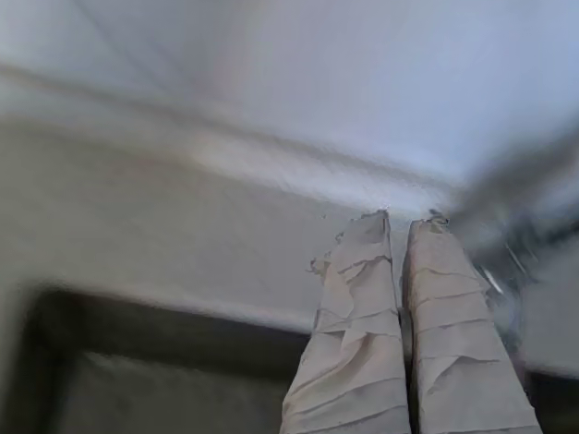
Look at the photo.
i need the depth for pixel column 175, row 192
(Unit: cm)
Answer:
39 centimetres
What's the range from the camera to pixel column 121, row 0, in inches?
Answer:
11 inches
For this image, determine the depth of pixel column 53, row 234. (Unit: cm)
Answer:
36 centimetres
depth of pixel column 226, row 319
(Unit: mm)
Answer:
370 millimetres
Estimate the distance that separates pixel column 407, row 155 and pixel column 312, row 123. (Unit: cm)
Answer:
7 centimetres
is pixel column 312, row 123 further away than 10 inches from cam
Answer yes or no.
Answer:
yes
